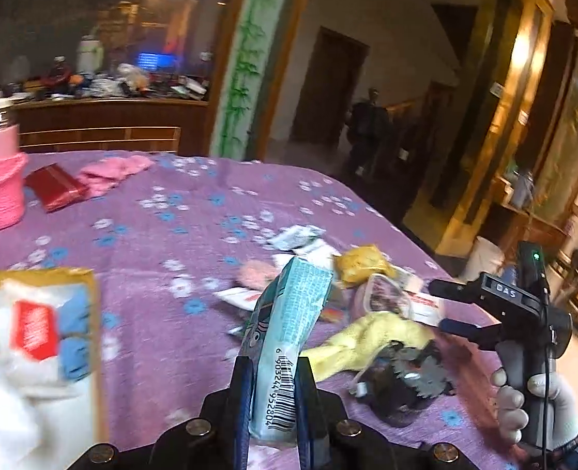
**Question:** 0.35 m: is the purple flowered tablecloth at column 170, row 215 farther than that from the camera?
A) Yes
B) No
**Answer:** A

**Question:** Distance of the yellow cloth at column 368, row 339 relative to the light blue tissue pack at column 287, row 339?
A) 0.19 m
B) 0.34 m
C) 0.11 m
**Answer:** A

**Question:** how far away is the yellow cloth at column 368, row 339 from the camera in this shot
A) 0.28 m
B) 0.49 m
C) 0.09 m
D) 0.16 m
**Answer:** A

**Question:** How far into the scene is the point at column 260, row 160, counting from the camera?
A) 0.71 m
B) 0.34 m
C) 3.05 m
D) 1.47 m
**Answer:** D

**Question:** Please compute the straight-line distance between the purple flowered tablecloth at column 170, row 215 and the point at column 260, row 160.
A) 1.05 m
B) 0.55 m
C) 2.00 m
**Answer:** A

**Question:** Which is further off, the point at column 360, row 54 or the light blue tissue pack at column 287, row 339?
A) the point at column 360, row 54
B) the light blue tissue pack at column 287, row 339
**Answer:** A

